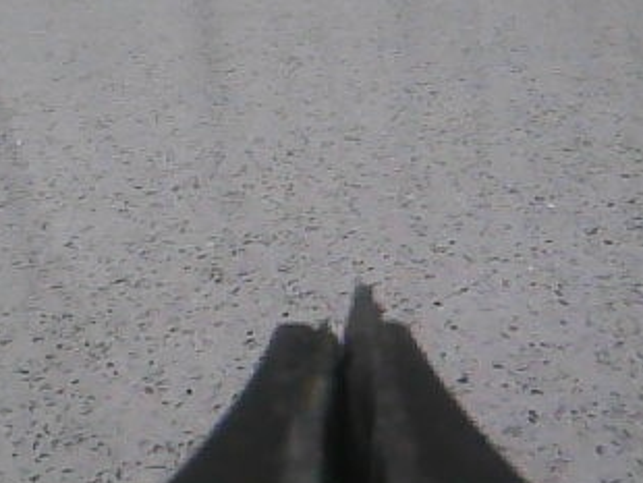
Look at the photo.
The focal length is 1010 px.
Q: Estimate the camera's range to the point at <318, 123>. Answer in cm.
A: The distance between the lens and the point at <318, 123> is 39.5 cm.
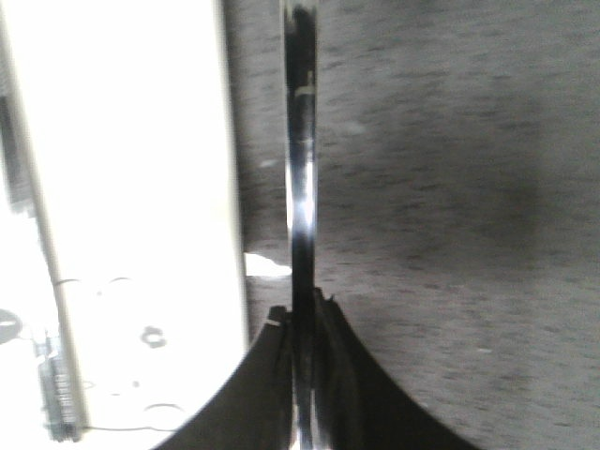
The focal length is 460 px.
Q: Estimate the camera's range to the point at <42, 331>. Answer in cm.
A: The distance between the lens and the point at <42, 331> is 19.9 cm.
